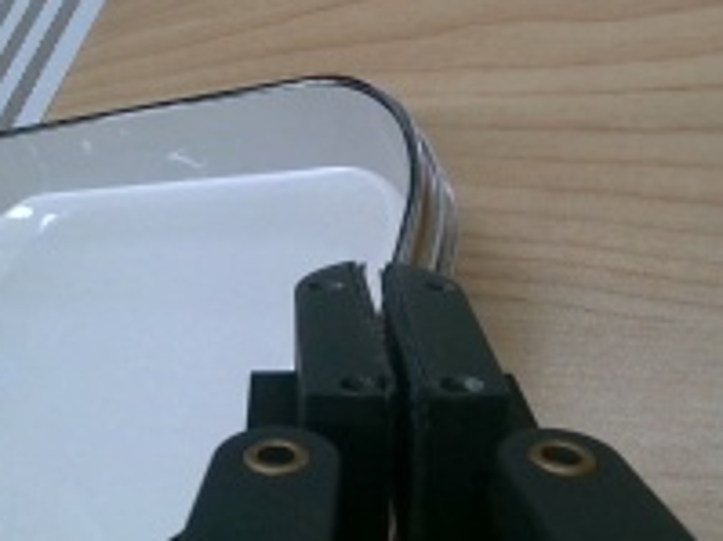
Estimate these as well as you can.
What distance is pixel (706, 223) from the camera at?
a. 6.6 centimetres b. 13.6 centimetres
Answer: b
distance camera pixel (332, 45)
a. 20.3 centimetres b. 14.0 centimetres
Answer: a
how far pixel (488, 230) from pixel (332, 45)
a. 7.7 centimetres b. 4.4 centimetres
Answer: a
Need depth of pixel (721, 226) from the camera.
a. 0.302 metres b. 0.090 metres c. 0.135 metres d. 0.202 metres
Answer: c
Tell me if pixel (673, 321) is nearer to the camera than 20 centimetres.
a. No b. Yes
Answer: b
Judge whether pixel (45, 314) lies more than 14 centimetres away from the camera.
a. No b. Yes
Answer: b
